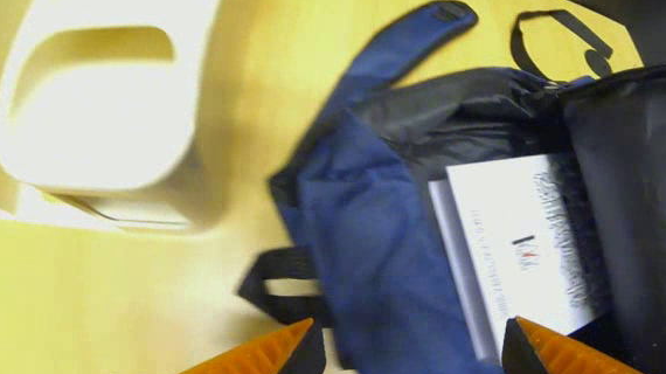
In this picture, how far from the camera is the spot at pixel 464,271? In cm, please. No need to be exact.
Roughly 25 cm from the viewpoint.
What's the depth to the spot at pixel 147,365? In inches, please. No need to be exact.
Estimated at 9 in.
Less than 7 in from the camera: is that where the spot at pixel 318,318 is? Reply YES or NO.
NO
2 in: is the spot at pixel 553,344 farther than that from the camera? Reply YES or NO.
YES
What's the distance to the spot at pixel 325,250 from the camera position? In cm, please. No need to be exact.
Somewhere near 24 cm.
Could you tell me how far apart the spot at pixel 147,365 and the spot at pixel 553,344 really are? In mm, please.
It's about 257 mm.
